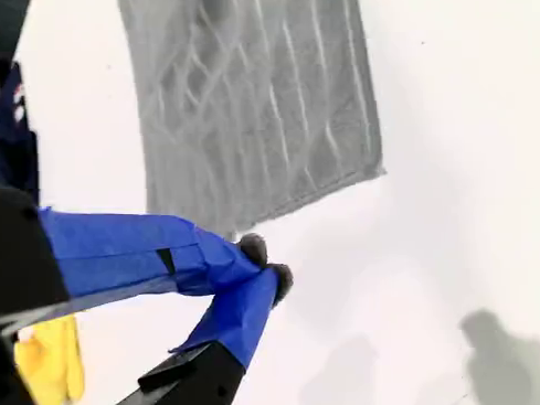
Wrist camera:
Point column 499, row 386 closer than point column 376, row 360? Yes or no? -> yes
For this image, determine the depth of point column 509, row 388. Answer in a sentence. -> Point column 509, row 388 appears at a camera distance of 20.7 centimetres.
Give the depth of point column 419, row 34 relative to the camera. Answer in a sentence. -> The range from the camera to point column 419, row 34 is 23.6 centimetres.
Determine whether point column 374, row 43 is positioned farther from the camera than point column 284, row 377. Yes or no? -> no
What distance separates point column 328, row 241 from the camera? Answer in a sentence. -> The camera is separated from point column 328, row 241 by 28.4 centimetres.
How far do you reckon point column 499, row 386 is from point column 376, row 360? Answer in a sentence. -> The distance of point column 499, row 386 from point column 376, row 360 is about 6.7 centimetres.
